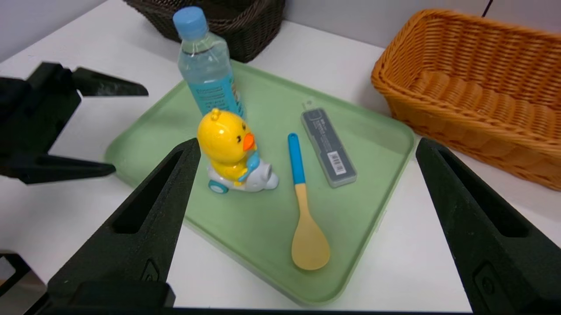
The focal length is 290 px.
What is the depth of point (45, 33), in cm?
65.1
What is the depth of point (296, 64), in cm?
50.4
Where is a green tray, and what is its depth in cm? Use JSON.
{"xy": [246, 220], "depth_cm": 34.5}
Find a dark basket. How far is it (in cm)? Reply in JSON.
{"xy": [244, 20], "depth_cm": 41.7}
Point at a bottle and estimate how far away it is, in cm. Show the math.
Location: (203, 64)
Endpoints: (180, 72), (229, 59)
Size in the image = sqrt((229 - 180)^2 + (72 - 59)^2) = 51 px
True size ≈ 5.8 cm
Distance = focal length * true size / size in the image = 290 * 5.8 / 51 = 33.0 cm
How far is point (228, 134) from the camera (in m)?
0.28
